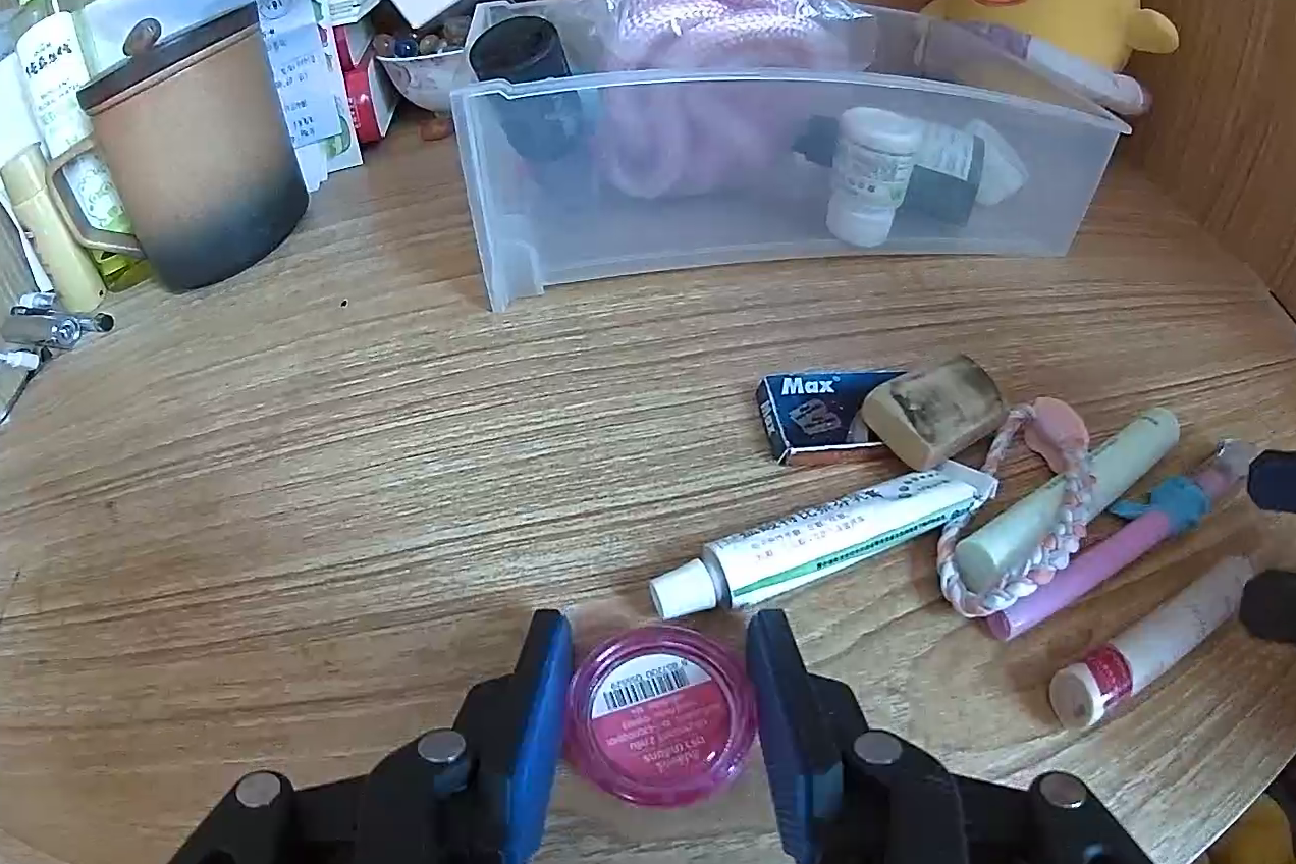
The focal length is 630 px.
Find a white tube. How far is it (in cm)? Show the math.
Location: (777, 555)
Edge pixels: (812, 509), (833, 571)
Size in the image = sqrt((833 - 812)^2 + (571 - 509)^2) = 65 px
Real size ≈ 1.4 cm
Distance = focal length * real size / size in the image = 630 * 1.4 / 65 = 13.6 cm
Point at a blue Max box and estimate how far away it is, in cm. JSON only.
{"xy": [806, 409], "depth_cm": 16.3}
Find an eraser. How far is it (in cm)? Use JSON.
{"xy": [930, 414], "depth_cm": 14.7}
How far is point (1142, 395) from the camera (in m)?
0.18
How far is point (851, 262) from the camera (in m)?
0.22
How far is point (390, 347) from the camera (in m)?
0.19
